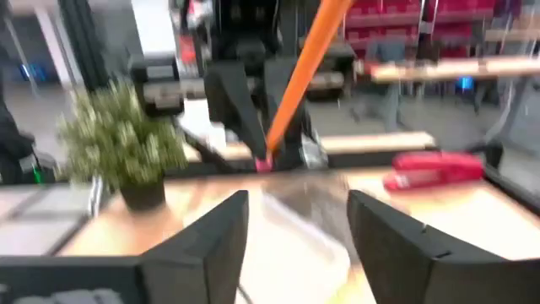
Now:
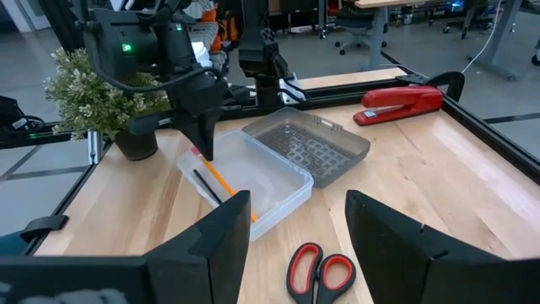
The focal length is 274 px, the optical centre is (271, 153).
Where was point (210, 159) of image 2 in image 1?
hidden
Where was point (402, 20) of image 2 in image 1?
[415, 94]
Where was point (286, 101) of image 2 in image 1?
[307, 160]
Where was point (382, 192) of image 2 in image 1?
hidden
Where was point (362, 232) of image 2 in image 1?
on the gripper
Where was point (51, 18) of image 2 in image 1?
[82, 63]
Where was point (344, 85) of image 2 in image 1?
[369, 148]
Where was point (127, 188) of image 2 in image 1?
[123, 245]
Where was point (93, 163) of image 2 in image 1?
[92, 211]
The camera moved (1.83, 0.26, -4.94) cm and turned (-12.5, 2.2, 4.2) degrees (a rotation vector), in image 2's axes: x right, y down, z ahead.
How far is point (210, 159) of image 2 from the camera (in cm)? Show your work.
Same point in image 1: hidden, so can't triangulate
Estimated depth ~ 43.5 cm
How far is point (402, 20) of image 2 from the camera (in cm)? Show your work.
Same point in image 1: (415, 94)
Lens distortion: small
With the camera's turn undone = (415, 94) rotated by (12.5, -2.2, -4.2) degrees = (405, 18)
Parallax in x = 405 - 402 = 3 px, too small to triangulate
Estimated depth ~ 416.4 cm
